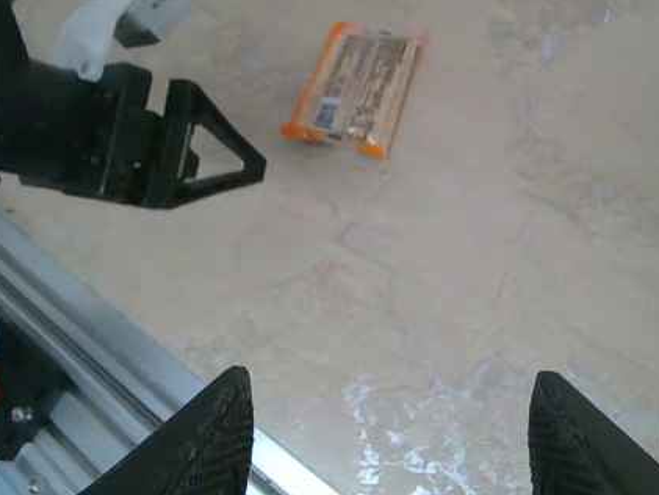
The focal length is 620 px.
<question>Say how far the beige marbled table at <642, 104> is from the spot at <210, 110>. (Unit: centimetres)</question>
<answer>Roughly 25.3 cm.</answer>
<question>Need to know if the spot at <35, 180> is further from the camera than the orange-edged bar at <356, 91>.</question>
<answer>No.</answer>
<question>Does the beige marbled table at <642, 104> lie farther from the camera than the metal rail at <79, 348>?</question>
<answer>No.</answer>
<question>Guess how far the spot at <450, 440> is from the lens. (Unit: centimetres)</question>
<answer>Roughly 35.2 cm.</answer>
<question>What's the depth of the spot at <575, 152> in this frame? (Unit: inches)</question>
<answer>Roughly 14.2 in.</answer>
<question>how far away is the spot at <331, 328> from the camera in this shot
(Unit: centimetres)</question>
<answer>Roughly 40.0 cm.</answer>
